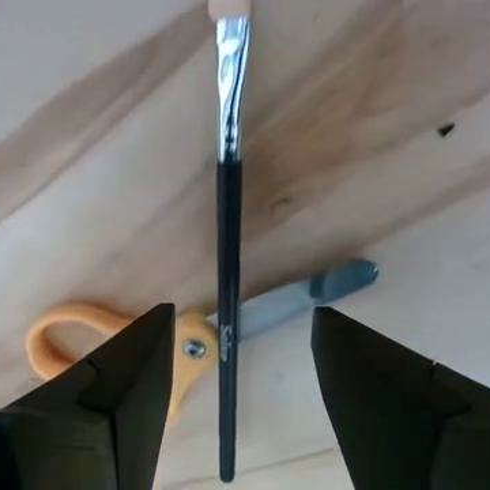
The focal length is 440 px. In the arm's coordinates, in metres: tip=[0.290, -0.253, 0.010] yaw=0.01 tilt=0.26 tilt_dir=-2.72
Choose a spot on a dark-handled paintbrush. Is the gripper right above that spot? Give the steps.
Dark-handled paintbrush: pixel (226, 260)
Going straight down, the gripper lands at: (256, 280)
Gap right in the image ≈ -0.008 m
Gap up in the image ≈ 0.008 m
Image right, in the arm's axes = (cos(yaw), sin(yaw)) = (cos(0.01), sin(0.01)) = (1.000, 0.010)
Image up, in the arm's axes = (-sin(yaw), cos(yaw)) = (-0.010, 1.000)
Move = gap right × image right + gap up × image up = -0.008 × (1.000, 0.010) + 0.008 × (-0.010, 1.000) = (-0.008, 0.008) m
Goal = tip + move = (0.290, -0.253) + (-0.008, 0.008) = (0.282, -0.245) m
Distance to move = √((-0.008)² + 0.008²) = 0.011 m
Lined up (within 0.02 m)? 0.011 < 0.02, so yes
